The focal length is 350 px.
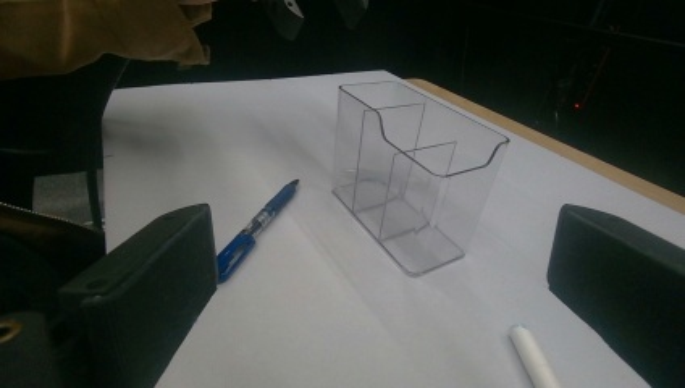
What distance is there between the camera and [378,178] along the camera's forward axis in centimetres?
26.1

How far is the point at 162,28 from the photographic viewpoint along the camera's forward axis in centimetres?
29.9

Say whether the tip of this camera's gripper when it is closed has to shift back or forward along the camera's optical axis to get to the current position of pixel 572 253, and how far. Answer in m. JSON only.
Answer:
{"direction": "back", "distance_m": 0.030}

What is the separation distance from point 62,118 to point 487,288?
435 millimetres

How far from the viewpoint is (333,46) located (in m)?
1.13

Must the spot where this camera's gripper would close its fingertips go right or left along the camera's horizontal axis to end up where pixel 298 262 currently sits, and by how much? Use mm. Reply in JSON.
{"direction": "left", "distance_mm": 41}

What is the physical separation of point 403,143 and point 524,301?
15.0 cm

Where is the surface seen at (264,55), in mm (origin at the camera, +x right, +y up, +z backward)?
(-222, 399, -1000)

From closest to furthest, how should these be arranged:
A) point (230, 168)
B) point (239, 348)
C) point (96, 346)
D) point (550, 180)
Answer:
point (96, 346) < point (239, 348) < point (230, 168) < point (550, 180)

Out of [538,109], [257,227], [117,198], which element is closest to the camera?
[257,227]

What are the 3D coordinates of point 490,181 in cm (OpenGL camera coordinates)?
(10.0, 0.9, -23.4)

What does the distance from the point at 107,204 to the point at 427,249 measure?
26.3cm

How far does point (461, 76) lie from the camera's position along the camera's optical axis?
1542 mm

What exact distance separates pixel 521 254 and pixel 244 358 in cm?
22.5

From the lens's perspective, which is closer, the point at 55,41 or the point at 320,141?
the point at 55,41

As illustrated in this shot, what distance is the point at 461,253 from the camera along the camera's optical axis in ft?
0.90

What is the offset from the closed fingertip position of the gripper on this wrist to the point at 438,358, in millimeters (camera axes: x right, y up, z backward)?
(48, -87, -91)

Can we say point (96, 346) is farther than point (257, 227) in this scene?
No

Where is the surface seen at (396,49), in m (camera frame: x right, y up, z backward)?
(0.202, 0.536, -1.286)

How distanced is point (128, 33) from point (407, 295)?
0.31m

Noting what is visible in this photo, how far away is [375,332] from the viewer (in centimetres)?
21.4

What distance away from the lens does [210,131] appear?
0.42 metres

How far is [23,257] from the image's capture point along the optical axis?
25.7 centimetres

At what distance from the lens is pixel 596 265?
76 millimetres

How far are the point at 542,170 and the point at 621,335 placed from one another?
39.3cm

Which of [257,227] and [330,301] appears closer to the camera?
[330,301]

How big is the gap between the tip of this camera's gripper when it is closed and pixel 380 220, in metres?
0.16
